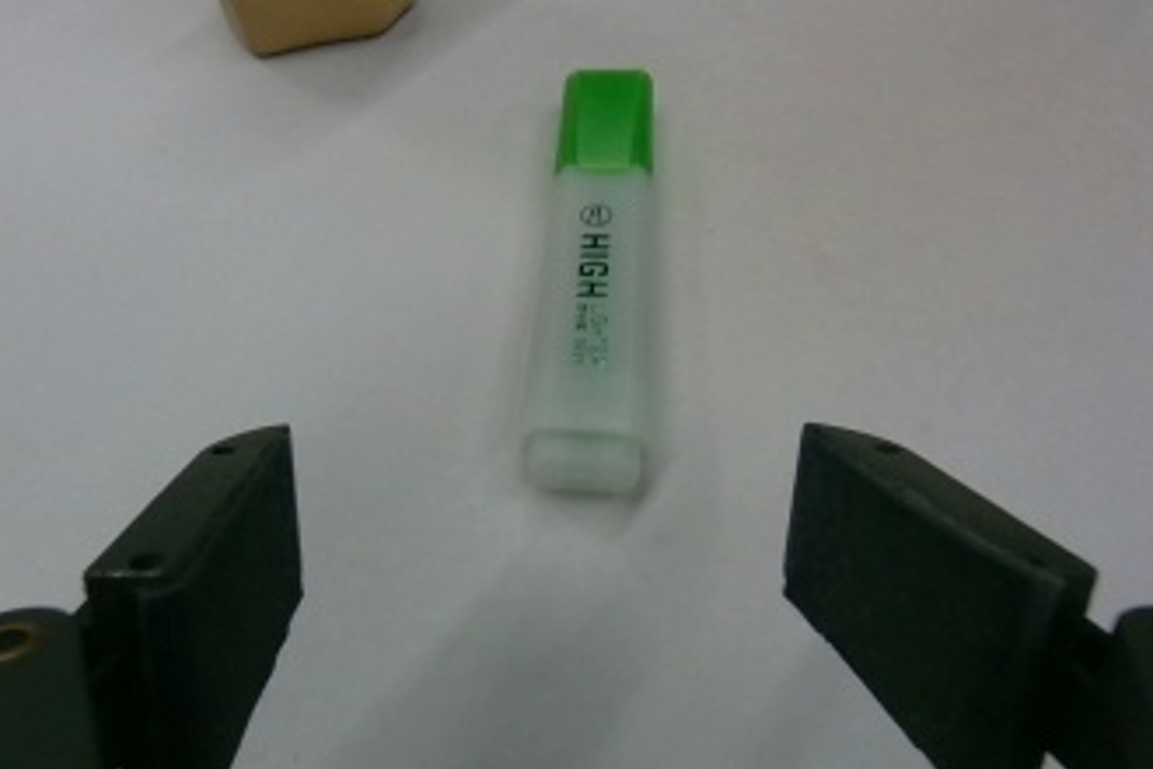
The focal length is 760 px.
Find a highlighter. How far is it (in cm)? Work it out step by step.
Pixel: (595, 291)
Edges: (543, 284), (655, 284)
Apparent size = 655 − 543 = 112 px
Real size ≈ 2.5 cm
Depth = focal length × real size ÷ apparent size = 760 × 2.5 ÷ 112 = 17.0 cm
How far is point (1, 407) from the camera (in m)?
0.18
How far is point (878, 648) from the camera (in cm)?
8.4
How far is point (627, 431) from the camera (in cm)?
15.1
